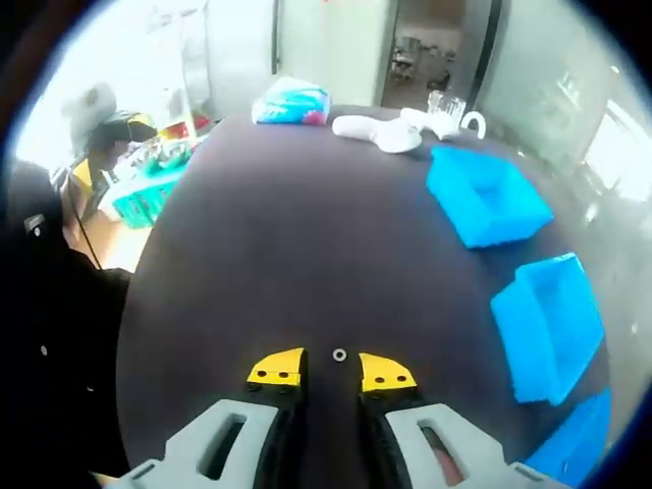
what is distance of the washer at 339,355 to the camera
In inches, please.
About 5.3 inches.

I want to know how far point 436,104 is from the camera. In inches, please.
About 14.6 inches.

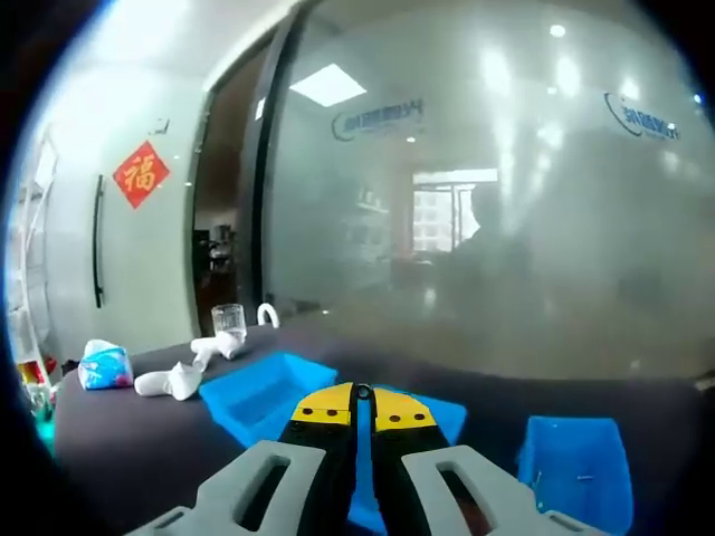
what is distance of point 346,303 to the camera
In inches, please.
About 21.7 inches.

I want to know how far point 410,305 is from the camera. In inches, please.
About 18.3 inches.

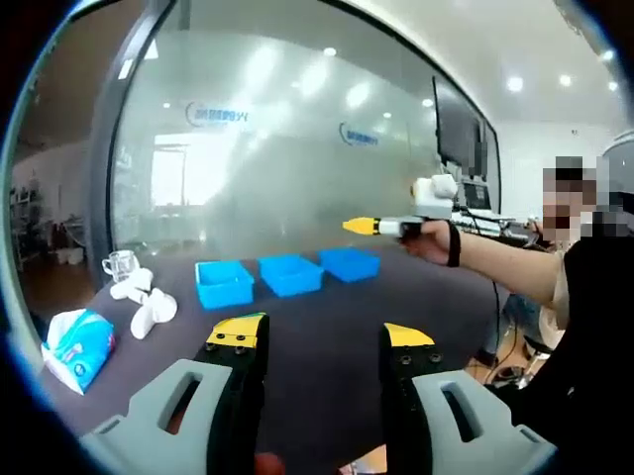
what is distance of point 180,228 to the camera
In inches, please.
About 23.7 inches.

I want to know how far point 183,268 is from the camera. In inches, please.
About 21.6 inches.

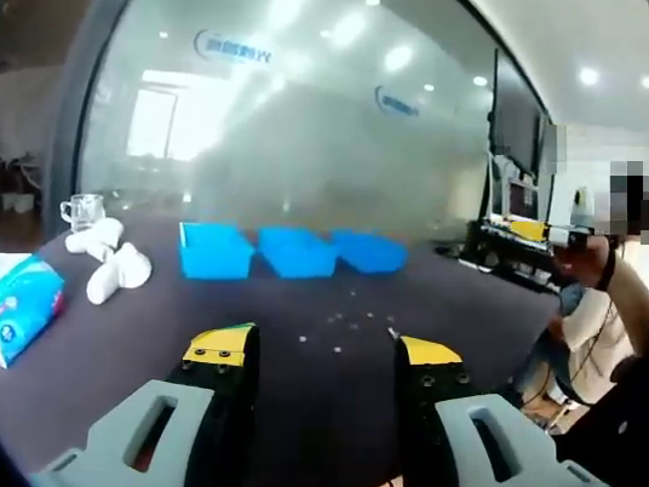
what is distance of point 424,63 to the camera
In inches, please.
About 34.0 inches.

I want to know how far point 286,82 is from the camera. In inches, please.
About 25.9 inches.

